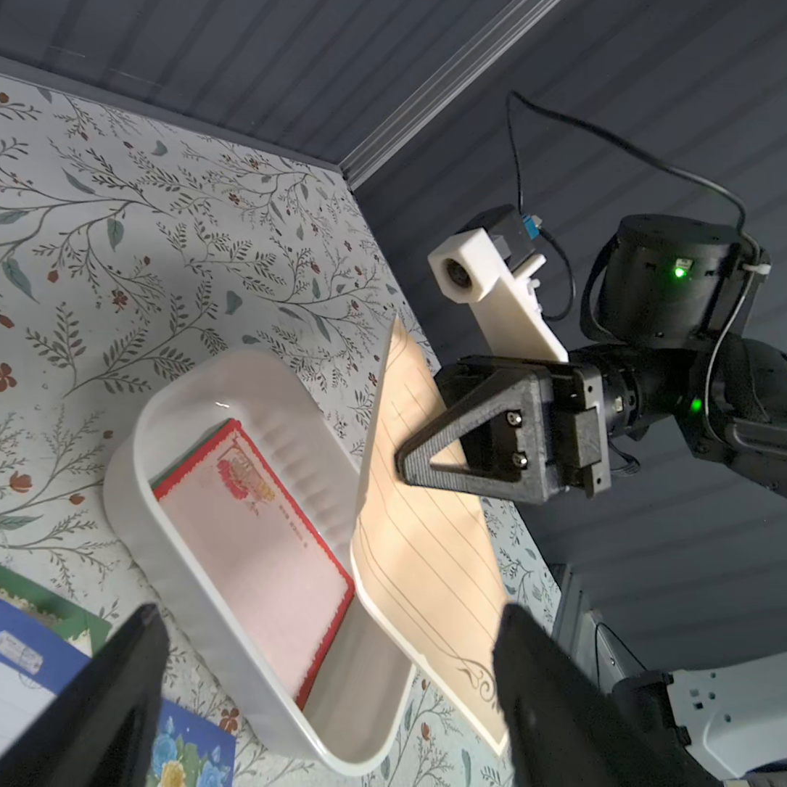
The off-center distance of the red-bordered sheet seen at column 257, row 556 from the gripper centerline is 0.051 m left.
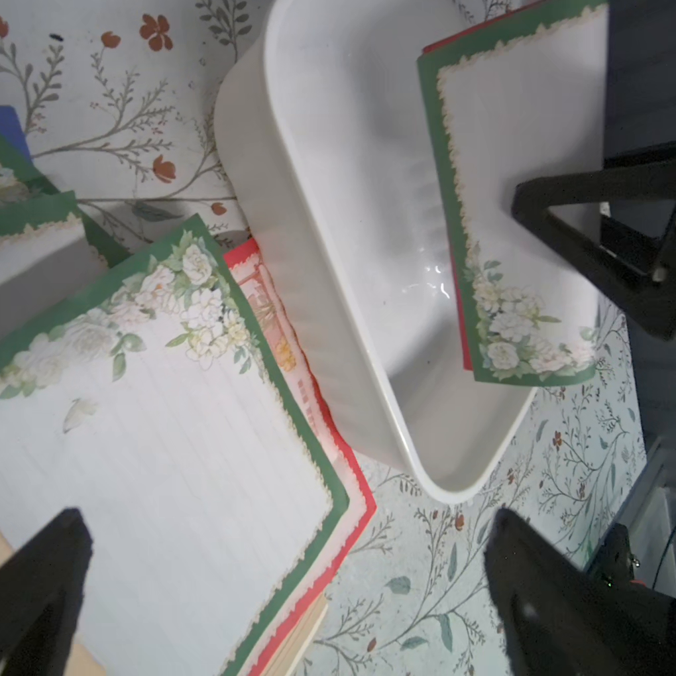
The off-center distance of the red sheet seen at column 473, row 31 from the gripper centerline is 0.080 m right.
